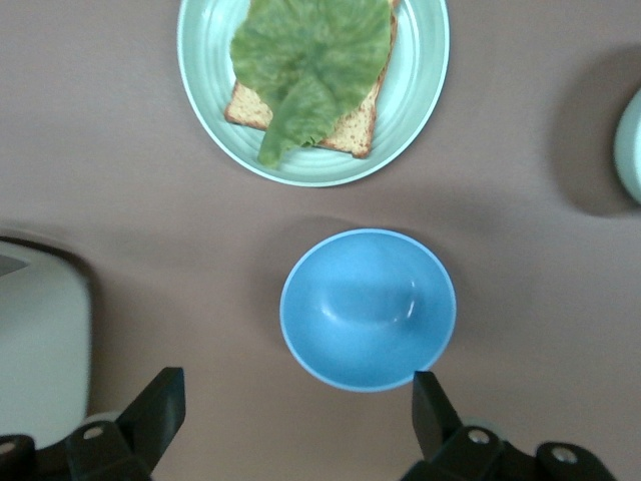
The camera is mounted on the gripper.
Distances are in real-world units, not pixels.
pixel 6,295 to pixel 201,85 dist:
20.7 centimetres
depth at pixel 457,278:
34.9 centimetres
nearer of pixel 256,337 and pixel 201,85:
pixel 201,85
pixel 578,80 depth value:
30.6 centimetres
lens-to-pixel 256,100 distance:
29.4 centimetres
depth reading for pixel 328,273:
33.8 centimetres
